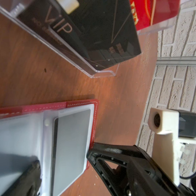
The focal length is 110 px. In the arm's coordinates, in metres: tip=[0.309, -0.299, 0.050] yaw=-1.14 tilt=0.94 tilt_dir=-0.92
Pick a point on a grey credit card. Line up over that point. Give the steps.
Grey credit card: at (71, 144)
Spot straight below the gripper: (58, 149)
Gap right in the picture: about 0.018 m
Gap up in the picture: about -0.004 m
Picture right, in the arm's axes = (cos(yaw), sin(yaw)) = (cos(-1.14), sin(-1.14)) = (0.418, -0.909)
Picture up, in the arm's axes = (-sin(yaw), cos(yaw)) = (0.909, 0.418)
Move = gap right * picture right + gap up * picture up = 0.018 * (0.418, -0.909) + (-0.004) * (0.909, 0.418) = (0.004, -0.018) m
New position = tip + move = (0.309, -0.299) + (0.004, -0.018) = (0.313, -0.317) m
Length of the move = sqrt(0.004^2 + (-0.018)^2) = 0.018 m
Lined up before the move (within 0.02 m)? 0.018 < 0.02, so yes
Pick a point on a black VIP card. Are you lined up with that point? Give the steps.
Black VIP card: at (83, 33)
Spot straight below the gripper: (58, 149)
Gap right in the picture: about 0.007 m
Gap up in the picture: about 0.096 m
Picture right, in the arm's axes = (cos(yaw), sin(yaw)) = (cos(-1.14), sin(-1.14)) = (0.418, -0.909)
Picture up, in the arm's axes = (-sin(yaw), cos(yaw)) = (0.909, 0.418)
Move = gap right * picture right + gap up * picture up = 0.007 * (0.418, -0.909) + 0.096 * (0.909, 0.418) = (0.090, 0.034) m
New position = tip + move = (0.309, -0.299) + (0.090, 0.034) = (0.399, -0.265) m
Length of the move = sqrt(0.090^2 + 0.034^2) = 0.096 m
Lined up (within 0.02 m)? 0.096 >= 0.02, so no
